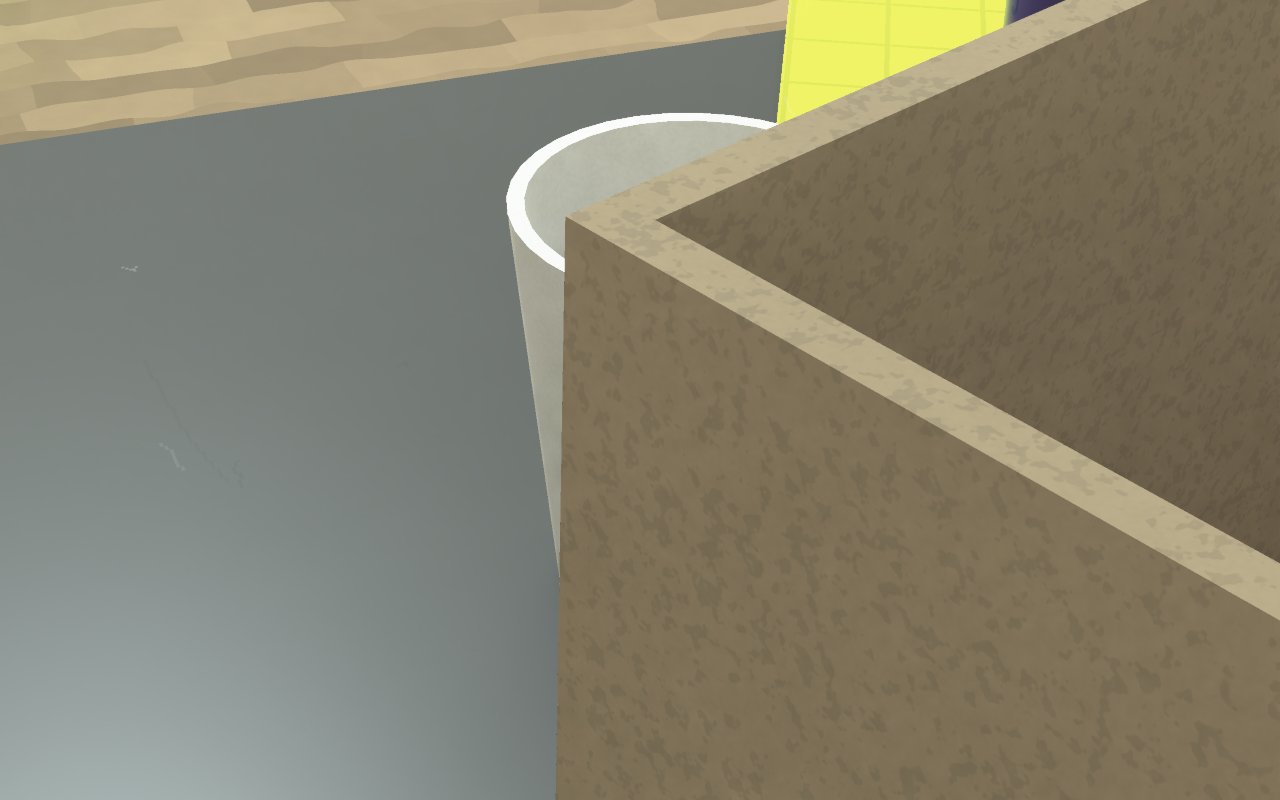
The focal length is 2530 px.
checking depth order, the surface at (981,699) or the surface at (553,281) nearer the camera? The surface at (981,699)
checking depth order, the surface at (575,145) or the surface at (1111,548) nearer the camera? The surface at (1111,548)
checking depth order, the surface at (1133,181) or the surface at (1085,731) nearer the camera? The surface at (1085,731)
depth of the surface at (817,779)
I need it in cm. Around 24.4 centimetres
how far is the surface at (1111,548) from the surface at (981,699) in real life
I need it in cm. Around 2.5 centimetres
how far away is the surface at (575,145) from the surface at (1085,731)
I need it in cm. Around 24.9 centimetres
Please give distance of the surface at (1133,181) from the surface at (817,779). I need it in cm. Around 9.4 centimetres
